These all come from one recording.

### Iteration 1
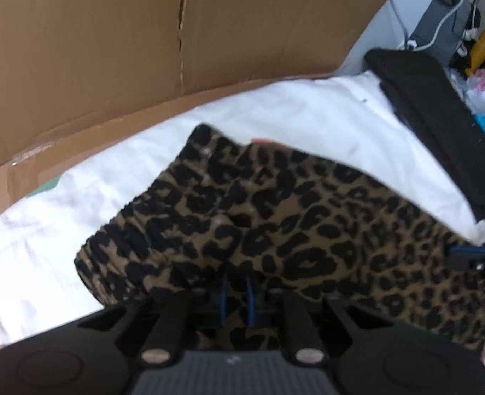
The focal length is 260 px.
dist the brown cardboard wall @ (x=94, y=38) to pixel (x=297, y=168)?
20.0 cm
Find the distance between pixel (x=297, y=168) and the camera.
20.6 cm
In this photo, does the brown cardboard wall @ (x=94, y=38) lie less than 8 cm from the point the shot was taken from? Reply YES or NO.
NO
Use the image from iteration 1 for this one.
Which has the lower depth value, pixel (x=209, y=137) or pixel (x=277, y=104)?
Pixel (x=209, y=137)

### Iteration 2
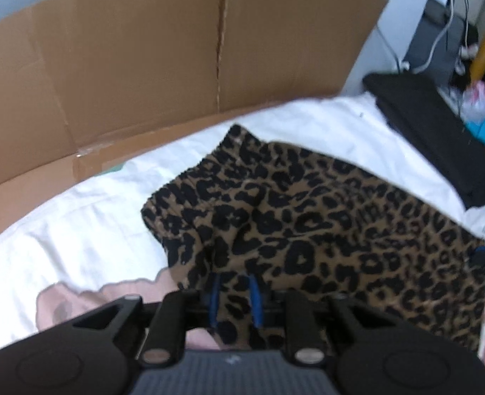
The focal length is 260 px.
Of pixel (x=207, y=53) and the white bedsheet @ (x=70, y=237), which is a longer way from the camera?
Pixel (x=207, y=53)
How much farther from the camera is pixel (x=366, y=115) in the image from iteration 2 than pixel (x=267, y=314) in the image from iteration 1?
27.4 cm
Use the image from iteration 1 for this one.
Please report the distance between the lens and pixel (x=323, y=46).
27.3 cm

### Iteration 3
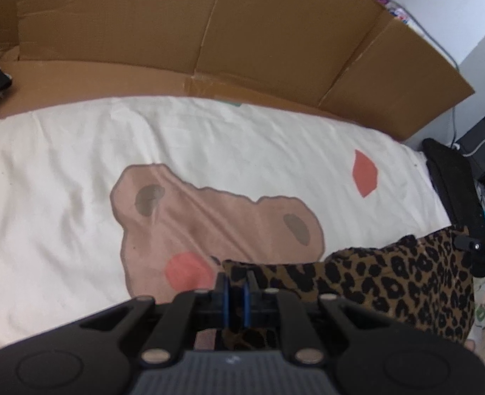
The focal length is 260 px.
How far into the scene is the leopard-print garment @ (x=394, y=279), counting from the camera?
21.0 cm
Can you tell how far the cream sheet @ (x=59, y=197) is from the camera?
17.5 cm
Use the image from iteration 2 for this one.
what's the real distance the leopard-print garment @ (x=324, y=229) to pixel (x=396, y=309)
11.3 cm
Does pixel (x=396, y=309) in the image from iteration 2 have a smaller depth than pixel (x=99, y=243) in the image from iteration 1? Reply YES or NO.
NO
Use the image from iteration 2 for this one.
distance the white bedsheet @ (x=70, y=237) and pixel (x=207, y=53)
25.7 cm
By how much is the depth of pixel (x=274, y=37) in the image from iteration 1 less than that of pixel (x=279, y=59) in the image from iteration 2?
7.9 cm
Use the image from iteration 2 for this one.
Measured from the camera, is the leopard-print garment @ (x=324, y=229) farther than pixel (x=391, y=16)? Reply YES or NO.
NO
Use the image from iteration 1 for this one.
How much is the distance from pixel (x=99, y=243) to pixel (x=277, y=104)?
21.4 cm
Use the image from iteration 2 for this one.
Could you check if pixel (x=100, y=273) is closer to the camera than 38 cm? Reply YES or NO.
YES
